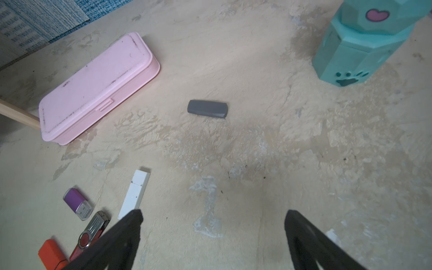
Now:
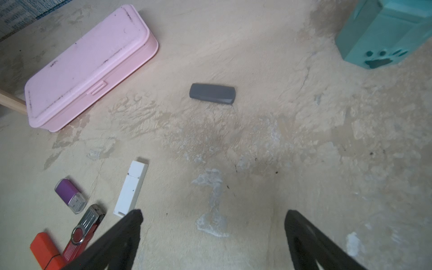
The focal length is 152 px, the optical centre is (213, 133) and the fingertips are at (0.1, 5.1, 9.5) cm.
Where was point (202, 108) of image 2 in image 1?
[199, 122]
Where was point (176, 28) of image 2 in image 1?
[176, 51]
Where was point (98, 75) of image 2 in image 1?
[106, 94]
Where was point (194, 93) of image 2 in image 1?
[191, 108]
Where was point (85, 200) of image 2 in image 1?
[91, 207]
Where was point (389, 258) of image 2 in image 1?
[363, 251]
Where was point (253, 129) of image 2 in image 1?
[244, 139]
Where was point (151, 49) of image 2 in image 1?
[154, 70]
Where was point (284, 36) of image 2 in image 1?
[269, 58]
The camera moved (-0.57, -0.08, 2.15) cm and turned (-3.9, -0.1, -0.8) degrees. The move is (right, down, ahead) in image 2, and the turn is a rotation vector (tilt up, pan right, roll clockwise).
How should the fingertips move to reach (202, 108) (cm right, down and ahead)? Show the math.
Same point in image 1: (199, 122)
Lens distortion: small
Without the rotation = (199, 122) rotated by (3.9, 0.1, 0.8) degrees = (199, 111)
Shift in x = 199 - 202 = -3 px, too small to triangulate
Depth by eye ≈ 18.3 cm
Right of the camera = (x - centre x) × depth / focal length = (202 - 213) × 18.3 / 152 = -1.3 cm
Down from the camera = (y - centre y) × depth / focal length = (108 - 133) × 18.3 / 152 = -3.0 cm
From the fingertips = (right, down, depth) - fingertips = (-1.3, -3.0, 18.3) - (0.1, 5.1, 9.5) = (-1.4, -8.1, 8.8) cm
Between the fingers? no
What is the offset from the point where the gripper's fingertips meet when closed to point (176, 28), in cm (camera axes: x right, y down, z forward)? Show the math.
Same point in image 1: (176, 51)
Lens distortion: small
Without the rotation = (176, 51) rotated by (3.9, 0.1, 0.8) degrees = (176, 37)
Shift in y = 37 - 28 = 9 px, too small to triangulate
Depth by eye ≈ 23.0 cm
Right of the camera ≈ -5.6 cm
Down from the camera ≈ -14.9 cm
From the fingertips = (right, down, depth) - fingertips = (-5.6, -14.9, 23.0) - (0.1, 5.1, 9.5) = (-5.7, -20.0, 13.5) cm
Between the fingers? no
